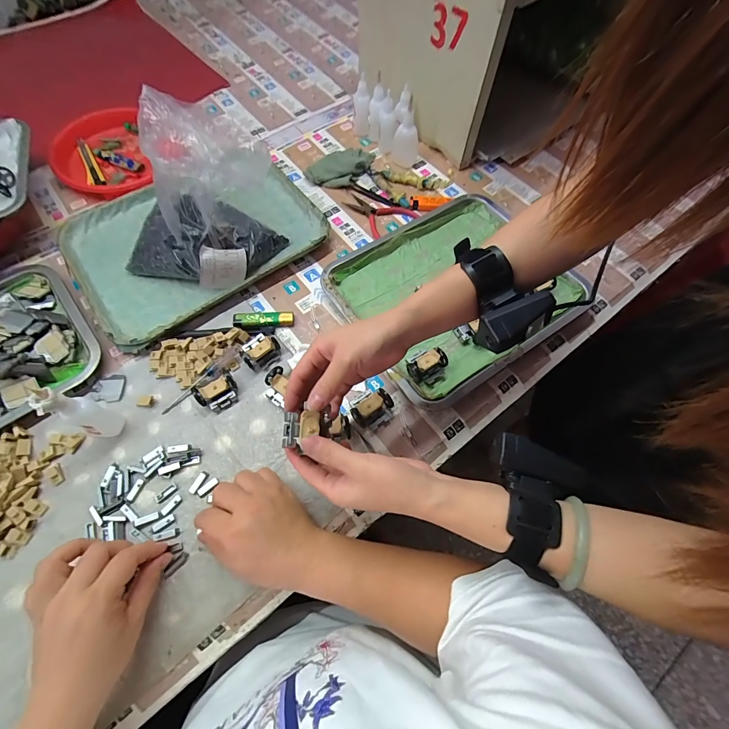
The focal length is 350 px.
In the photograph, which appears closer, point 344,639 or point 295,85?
point 344,639

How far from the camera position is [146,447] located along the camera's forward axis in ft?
1.36

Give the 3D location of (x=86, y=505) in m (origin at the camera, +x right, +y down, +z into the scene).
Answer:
(-0.305, 0.155, 0.387)

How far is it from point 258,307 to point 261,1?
0.91 meters

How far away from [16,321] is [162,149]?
0.965 ft

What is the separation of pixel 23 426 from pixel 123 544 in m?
0.22

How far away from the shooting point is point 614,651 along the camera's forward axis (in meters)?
0.21

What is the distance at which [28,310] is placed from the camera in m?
0.46

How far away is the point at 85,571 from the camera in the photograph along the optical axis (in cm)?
30.3

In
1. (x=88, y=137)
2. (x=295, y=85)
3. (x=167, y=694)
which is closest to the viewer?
(x=167, y=694)

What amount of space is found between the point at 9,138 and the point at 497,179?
795mm

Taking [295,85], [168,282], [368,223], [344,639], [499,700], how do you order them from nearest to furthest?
[499,700] < [344,639] < [168,282] < [368,223] < [295,85]

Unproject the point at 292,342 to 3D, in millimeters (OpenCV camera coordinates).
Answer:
(-98, -30, 481)

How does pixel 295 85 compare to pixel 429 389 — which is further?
pixel 295 85

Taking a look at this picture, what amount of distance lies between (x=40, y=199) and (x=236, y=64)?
1.632ft

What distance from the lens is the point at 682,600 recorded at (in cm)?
22.3

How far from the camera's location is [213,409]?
0.43 m

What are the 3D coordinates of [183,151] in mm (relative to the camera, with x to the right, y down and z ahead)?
(-195, -230, 380)

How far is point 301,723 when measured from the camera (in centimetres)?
21.3

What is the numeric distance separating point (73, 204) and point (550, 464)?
773 millimetres

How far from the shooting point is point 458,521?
26.6 centimetres

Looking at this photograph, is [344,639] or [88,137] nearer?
[344,639]

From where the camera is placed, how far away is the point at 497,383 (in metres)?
0.45
